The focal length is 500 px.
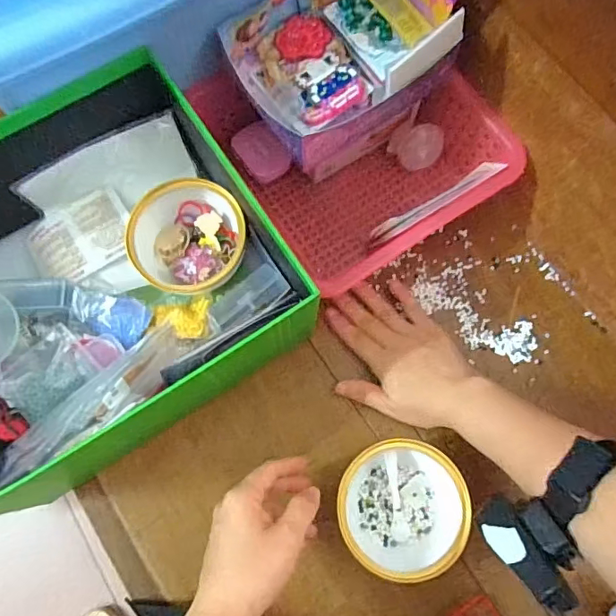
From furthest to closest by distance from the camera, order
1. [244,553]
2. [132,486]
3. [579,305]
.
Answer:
[579,305], [132,486], [244,553]

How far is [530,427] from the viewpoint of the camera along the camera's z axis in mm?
370

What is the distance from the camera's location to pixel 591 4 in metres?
0.353

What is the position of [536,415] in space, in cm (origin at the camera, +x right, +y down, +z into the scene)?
(17.0, 8.0, 37.2)

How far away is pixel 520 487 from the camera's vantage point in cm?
35.6

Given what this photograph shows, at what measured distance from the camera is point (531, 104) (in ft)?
1.394

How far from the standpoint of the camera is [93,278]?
45.2 cm

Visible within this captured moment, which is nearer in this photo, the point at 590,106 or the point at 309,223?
the point at 590,106

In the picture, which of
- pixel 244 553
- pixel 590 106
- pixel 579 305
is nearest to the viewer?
pixel 244 553

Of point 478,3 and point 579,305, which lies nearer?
point 478,3

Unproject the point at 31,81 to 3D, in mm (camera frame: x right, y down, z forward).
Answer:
(-212, -173, 385)

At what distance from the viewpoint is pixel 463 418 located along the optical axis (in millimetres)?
398

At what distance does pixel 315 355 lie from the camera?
18.42 inches

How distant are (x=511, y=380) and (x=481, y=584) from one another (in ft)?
0.572

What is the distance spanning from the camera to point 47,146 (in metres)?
0.476

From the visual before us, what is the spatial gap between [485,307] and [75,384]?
0.370 m

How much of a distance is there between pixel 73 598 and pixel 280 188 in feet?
2.536

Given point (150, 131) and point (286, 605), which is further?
point (150, 131)

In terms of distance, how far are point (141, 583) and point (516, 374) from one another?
1.230ft

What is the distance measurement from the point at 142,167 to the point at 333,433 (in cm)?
30.5

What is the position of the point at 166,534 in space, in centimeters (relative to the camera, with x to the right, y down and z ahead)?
(-12.1, 19.3, 42.8)

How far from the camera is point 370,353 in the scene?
45.0 cm

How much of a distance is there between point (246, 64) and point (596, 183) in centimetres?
32.0
